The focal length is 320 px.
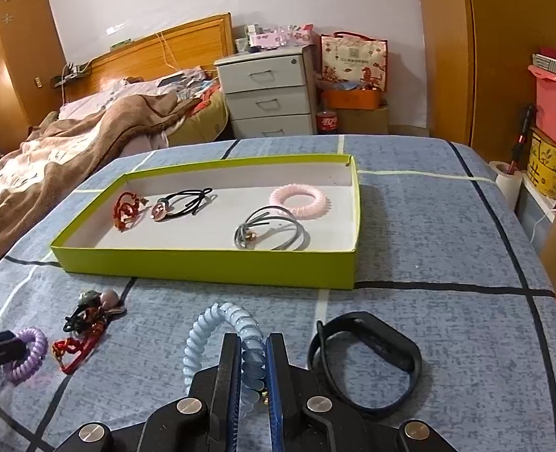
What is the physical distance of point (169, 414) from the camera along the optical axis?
62mm

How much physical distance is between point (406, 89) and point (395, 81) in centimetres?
7.4

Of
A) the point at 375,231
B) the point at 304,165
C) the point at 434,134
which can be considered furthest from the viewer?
the point at 434,134

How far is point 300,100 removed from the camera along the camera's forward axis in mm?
1326

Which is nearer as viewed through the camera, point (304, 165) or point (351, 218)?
point (351, 218)

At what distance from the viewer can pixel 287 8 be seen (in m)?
1.454

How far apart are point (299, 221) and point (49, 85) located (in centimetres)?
254.4

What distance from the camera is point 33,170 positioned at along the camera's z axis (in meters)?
0.935

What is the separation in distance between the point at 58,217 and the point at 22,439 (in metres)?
0.335

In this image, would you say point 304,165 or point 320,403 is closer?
point 320,403

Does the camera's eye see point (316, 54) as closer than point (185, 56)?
Yes

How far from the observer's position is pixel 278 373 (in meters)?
0.082

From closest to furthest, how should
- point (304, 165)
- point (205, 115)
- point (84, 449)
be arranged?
1. point (84, 449)
2. point (304, 165)
3. point (205, 115)

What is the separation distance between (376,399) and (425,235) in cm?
14.5

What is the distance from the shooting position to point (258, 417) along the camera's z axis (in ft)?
0.459

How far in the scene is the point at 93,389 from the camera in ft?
0.508

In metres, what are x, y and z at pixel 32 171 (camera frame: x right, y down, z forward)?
(-0.921, -0.243, 0.926)

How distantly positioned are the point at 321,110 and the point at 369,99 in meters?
0.252

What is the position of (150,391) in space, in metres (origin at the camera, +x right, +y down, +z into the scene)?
(-0.074, 0.096, 0.156)

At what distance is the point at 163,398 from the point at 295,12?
184.3cm

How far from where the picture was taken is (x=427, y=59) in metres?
1.360

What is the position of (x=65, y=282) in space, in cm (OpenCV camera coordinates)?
(-20.2, 4.9, 24.8)

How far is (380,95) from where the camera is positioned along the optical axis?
1.486m
